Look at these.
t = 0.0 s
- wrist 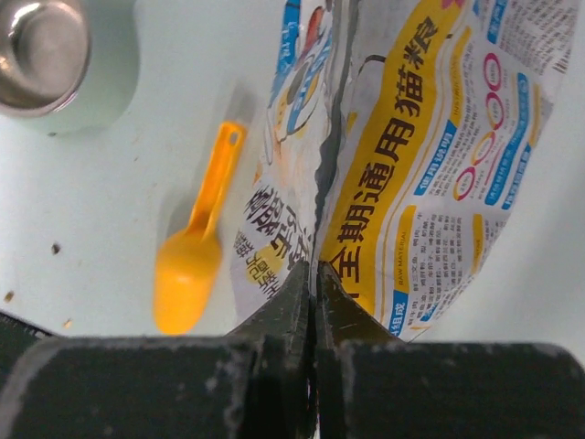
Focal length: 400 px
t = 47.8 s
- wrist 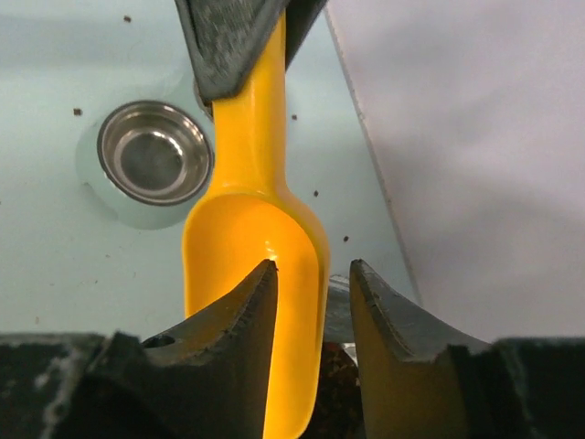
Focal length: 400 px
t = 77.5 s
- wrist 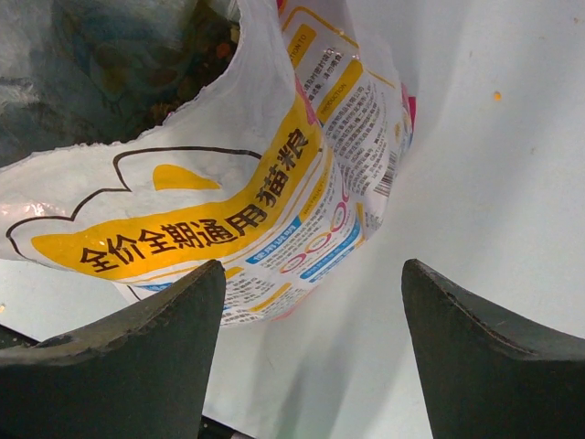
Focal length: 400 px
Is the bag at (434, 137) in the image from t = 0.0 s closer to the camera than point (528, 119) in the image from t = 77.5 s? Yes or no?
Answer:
yes
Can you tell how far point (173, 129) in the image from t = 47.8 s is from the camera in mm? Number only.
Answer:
516
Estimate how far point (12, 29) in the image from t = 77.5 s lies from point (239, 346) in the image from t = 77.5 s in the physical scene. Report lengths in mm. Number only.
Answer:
330
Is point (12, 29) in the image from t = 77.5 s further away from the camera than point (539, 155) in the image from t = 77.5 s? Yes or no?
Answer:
no
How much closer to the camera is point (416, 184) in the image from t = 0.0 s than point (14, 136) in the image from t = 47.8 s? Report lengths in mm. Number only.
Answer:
273
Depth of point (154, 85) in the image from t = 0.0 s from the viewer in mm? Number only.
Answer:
392
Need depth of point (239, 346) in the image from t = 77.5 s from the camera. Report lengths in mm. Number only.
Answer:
425
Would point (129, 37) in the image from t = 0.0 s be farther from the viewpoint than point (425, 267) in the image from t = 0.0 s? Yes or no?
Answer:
yes
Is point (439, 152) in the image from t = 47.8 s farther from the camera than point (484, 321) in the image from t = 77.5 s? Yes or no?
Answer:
yes
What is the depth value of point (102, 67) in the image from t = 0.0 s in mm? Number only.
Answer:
359
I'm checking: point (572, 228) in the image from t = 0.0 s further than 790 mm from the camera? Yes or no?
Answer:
no
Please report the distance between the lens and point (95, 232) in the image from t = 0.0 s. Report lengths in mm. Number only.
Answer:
424
